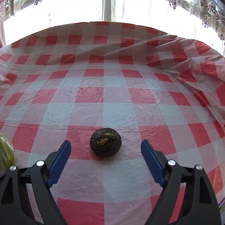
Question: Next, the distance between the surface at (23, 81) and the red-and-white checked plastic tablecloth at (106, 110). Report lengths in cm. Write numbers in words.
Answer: thirty-three centimetres

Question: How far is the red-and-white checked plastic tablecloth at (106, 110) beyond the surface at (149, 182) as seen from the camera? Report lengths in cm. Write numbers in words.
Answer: eight centimetres

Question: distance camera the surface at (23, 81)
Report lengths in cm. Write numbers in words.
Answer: twenty-six centimetres

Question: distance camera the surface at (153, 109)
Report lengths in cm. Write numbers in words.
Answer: twenty centimetres

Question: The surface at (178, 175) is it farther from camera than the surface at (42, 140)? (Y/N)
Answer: N

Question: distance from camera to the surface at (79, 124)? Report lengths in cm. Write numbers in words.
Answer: seventeen centimetres

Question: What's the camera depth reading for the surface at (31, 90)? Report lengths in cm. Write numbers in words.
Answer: twenty-three centimetres

